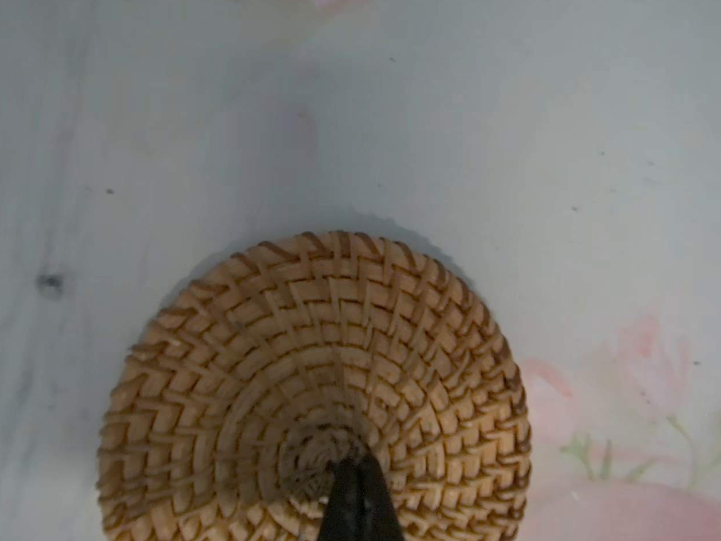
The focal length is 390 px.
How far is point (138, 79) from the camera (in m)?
0.091
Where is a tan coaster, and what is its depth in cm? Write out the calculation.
Location: (330, 346)
Opposite edges: (111, 397), (523, 397)
Size in the image = 523 - 111 = 412 px
Physical size ≈ 10.3 cm
Depth = focal length · physical size / size in the image = 390 · 10.3 / 412 = 9.8 cm
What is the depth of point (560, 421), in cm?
11.1
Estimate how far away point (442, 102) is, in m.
0.102
